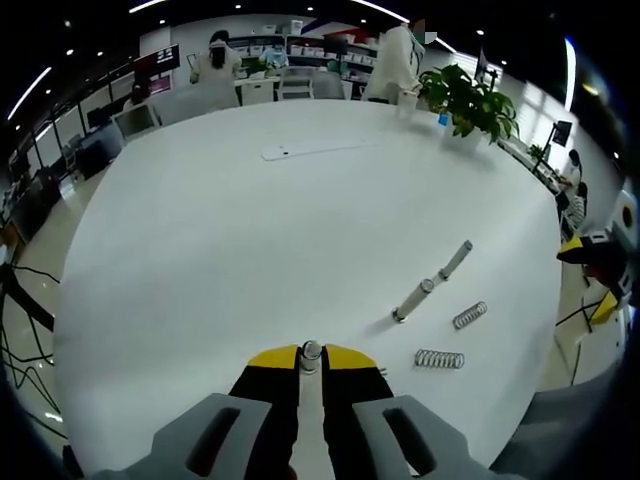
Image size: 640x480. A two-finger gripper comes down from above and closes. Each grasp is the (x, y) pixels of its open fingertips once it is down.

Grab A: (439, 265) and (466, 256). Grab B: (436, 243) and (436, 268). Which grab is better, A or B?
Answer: A

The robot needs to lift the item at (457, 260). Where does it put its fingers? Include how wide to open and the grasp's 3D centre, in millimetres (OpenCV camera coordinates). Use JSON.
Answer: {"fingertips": [[453, 251], [455, 272]], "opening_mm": 32, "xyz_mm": [157, 14, 200]}

